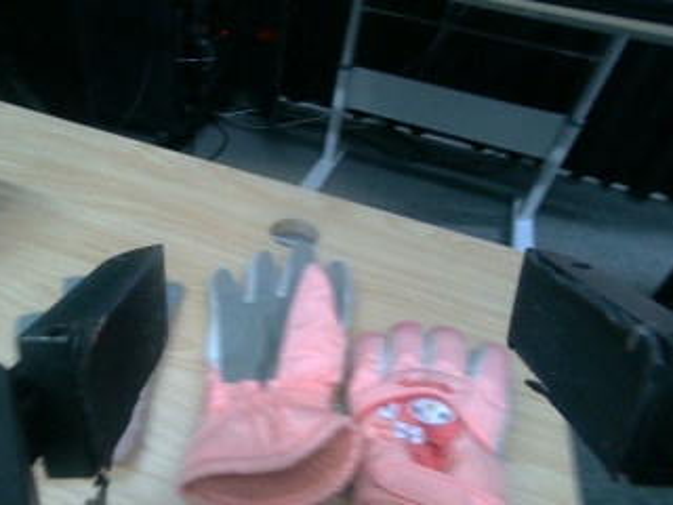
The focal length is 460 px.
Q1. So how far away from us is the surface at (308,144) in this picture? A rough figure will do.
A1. Approximately 1.92 meters.

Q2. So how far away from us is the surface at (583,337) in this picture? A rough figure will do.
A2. Approximately 0.08 meters.

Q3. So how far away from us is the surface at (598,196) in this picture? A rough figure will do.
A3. Approximately 2.02 meters.

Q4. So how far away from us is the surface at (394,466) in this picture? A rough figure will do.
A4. Approximately 0.25 meters.

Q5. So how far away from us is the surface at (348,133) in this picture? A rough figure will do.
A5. Approximately 2.02 meters.

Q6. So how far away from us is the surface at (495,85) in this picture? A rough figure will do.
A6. Approximately 1.85 meters.

